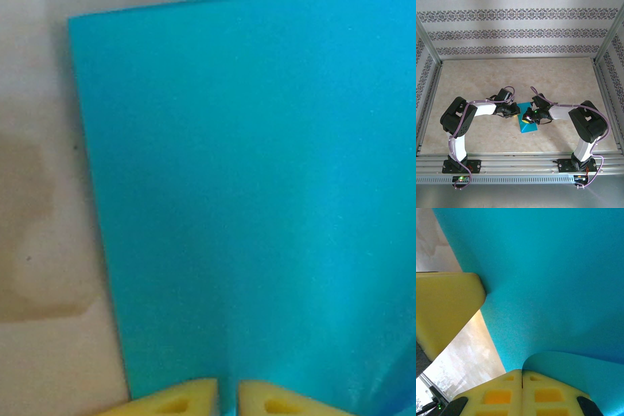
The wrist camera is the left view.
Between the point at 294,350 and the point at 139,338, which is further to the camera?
the point at 294,350

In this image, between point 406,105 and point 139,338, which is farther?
point 406,105

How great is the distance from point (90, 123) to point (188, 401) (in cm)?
4.4

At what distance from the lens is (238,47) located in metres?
0.075

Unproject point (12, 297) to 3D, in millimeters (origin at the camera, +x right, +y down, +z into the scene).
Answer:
(-24, 11, 66)

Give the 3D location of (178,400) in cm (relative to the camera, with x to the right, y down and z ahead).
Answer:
(-0.4, 2.9, 8.1)

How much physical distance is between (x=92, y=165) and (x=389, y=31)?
61 millimetres

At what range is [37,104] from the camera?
0.061m

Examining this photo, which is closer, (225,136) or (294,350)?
(225,136)

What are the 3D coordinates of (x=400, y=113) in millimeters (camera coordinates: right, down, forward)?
(38, -19, 104)

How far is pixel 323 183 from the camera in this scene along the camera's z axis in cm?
9.4

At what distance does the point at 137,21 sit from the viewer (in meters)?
0.064

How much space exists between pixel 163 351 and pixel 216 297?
1.2cm

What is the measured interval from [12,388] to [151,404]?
0.068ft

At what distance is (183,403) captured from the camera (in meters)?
0.080

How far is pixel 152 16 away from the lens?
0.065m

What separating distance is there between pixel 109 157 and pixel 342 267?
5.7 centimetres

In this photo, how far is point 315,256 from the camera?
0.324ft

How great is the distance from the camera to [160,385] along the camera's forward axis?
0.275ft

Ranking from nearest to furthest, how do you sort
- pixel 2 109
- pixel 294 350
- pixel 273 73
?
1. pixel 2 109
2. pixel 273 73
3. pixel 294 350

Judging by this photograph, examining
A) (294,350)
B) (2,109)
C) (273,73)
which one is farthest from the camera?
(294,350)

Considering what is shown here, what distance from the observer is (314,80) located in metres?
0.086
